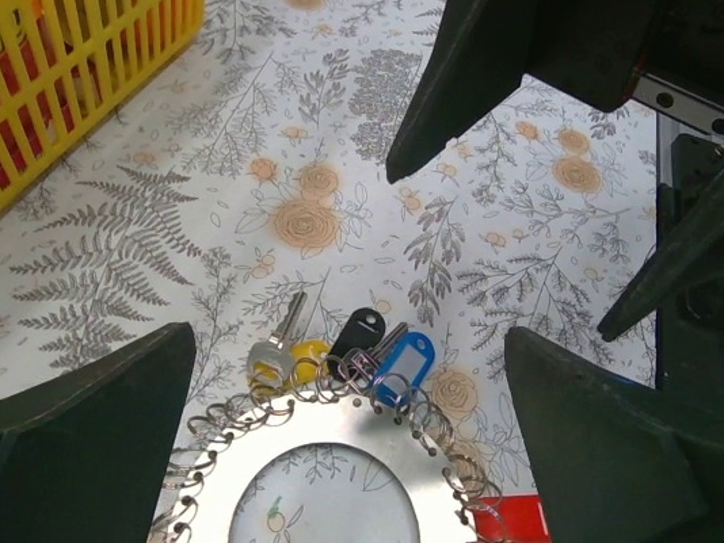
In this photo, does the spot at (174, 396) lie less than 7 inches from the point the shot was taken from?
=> Yes.
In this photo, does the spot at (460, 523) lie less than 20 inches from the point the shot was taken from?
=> Yes.
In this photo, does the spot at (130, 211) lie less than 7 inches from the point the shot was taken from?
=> No.
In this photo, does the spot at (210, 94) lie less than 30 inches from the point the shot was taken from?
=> Yes.
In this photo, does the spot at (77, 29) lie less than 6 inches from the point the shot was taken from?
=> No.
